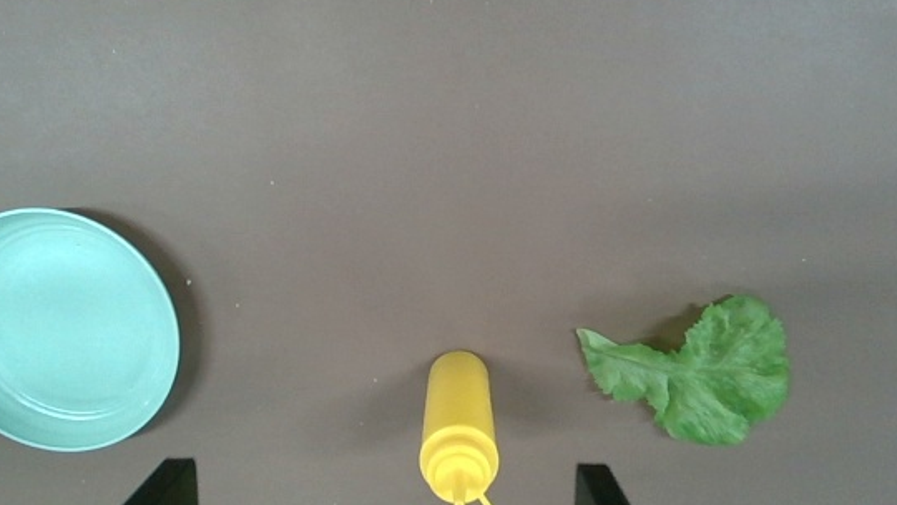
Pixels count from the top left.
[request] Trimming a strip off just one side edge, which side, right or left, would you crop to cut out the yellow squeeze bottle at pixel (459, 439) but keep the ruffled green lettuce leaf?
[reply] left
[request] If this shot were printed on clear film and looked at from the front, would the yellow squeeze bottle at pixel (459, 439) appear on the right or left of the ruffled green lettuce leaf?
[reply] left
